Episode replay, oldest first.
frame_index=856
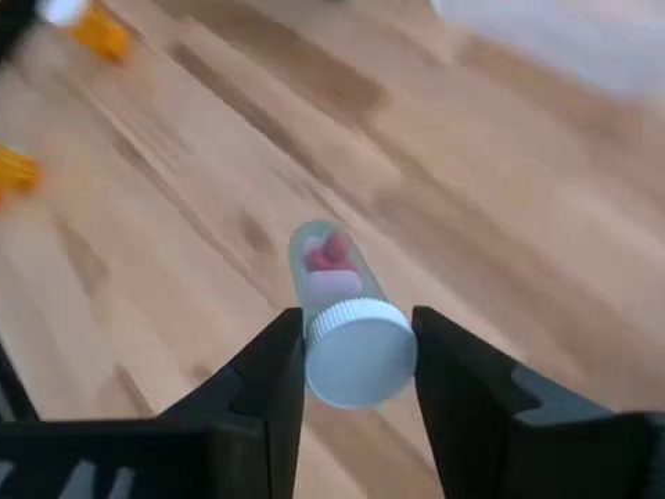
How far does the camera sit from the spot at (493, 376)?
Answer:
The camera is 7.0 cm from the spot at (493, 376).
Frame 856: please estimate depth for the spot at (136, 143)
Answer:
Approximately 44.5 cm.
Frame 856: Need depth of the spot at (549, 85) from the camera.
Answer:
Its depth is about 30.6 cm.
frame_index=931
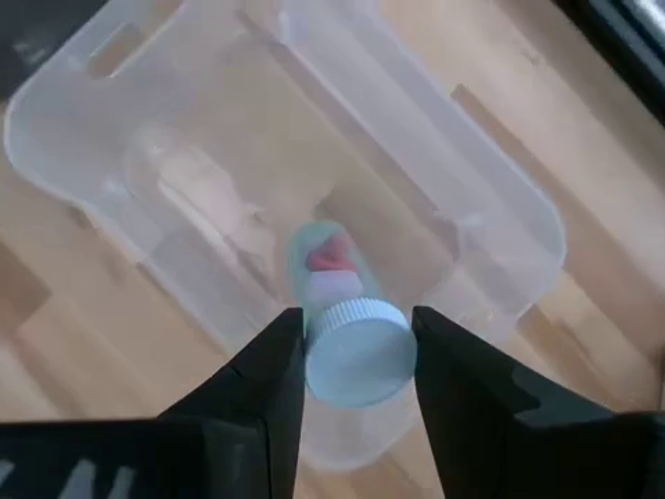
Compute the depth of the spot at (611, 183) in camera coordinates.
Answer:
That's 25.0 cm.
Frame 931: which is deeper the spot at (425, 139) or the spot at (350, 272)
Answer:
The spot at (425, 139) is farther.
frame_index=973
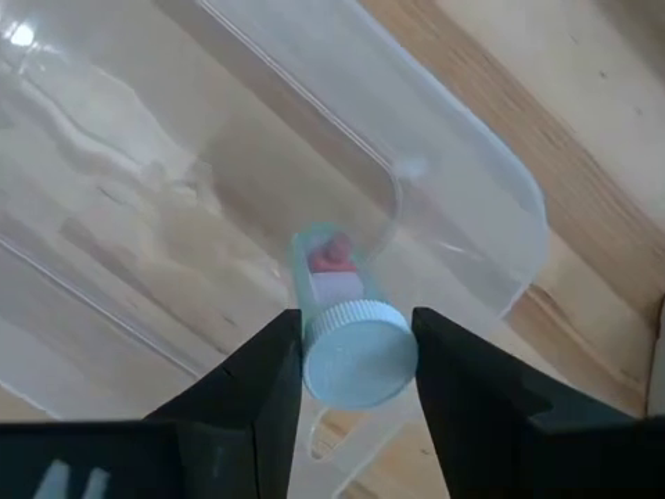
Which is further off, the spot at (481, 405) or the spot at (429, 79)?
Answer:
I'd go with the spot at (429, 79).
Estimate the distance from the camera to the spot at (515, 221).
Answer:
Its depth is about 18.5 cm.
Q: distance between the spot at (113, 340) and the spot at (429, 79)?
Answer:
16.1 cm or so.
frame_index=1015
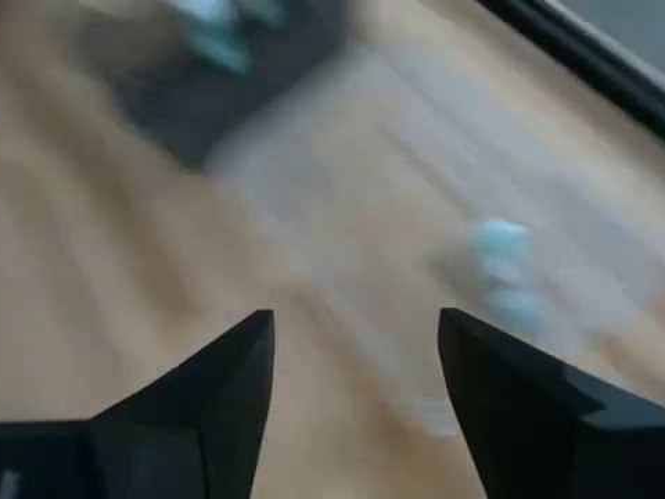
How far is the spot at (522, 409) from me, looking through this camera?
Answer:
Somewhere near 7.0 cm.
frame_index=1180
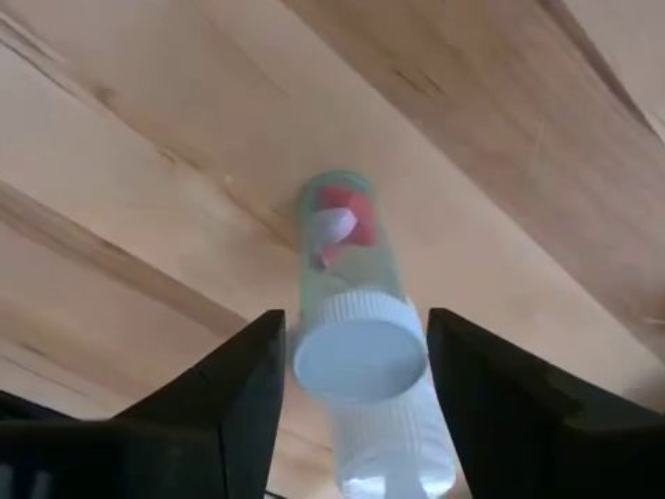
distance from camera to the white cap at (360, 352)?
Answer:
I'd say 8.5 cm.
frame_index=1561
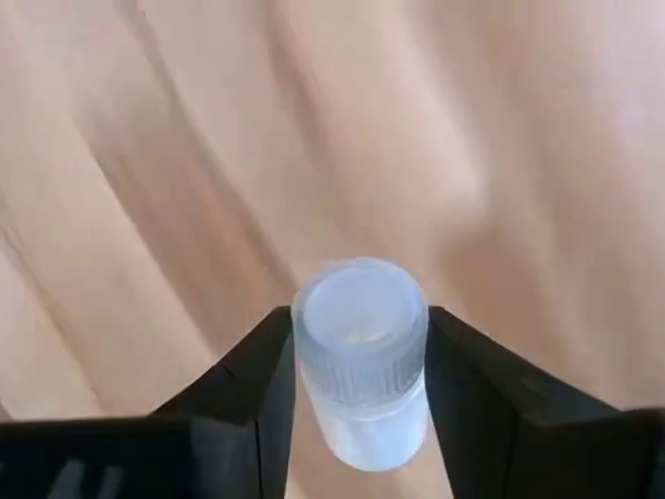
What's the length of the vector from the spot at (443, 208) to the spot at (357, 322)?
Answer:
I'd say 9.4 cm.
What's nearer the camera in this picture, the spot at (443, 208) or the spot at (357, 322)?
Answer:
Going with the spot at (357, 322).
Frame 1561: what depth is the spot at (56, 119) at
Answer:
Depth: 16.6 cm.
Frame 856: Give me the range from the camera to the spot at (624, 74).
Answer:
Roughly 28.9 cm.
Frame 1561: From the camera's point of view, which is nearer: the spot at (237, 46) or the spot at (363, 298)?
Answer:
Looks like the spot at (363, 298).
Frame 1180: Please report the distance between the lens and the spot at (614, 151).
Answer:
Looks like 12.2 cm.
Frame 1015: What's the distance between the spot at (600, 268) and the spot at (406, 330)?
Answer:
They're about 12.7 cm apart.
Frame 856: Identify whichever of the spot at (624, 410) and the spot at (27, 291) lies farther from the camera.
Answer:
That's the spot at (27, 291).
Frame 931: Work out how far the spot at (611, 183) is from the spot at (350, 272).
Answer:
The distance is about 20.0 cm.
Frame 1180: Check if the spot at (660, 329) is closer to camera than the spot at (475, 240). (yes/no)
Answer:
No.
